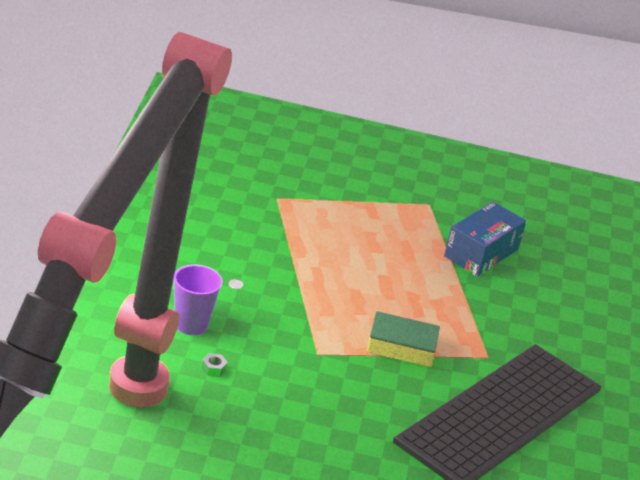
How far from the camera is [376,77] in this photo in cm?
522.7

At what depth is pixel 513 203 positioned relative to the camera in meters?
3.07

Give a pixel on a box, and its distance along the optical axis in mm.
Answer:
(484, 238), 2843 mm

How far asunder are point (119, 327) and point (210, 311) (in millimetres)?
228

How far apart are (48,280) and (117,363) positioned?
49.5cm

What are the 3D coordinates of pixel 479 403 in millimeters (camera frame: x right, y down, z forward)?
(239, 245, 2566)

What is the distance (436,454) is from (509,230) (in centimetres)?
55.1

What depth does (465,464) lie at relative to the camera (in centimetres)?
244.5

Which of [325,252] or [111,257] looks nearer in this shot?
[111,257]

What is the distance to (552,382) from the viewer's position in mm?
2634

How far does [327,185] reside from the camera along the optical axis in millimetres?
3019

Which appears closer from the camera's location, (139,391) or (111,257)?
(111,257)

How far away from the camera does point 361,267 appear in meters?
2.83

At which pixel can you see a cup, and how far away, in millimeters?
(195, 297), 2557 millimeters

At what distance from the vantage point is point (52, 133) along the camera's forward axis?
467.1 centimetres

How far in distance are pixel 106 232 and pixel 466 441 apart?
73.6 cm

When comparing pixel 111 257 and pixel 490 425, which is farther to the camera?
pixel 490 425

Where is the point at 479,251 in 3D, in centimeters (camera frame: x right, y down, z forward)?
(26.5, 1.9, 283.7)

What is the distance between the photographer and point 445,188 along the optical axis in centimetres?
307.5
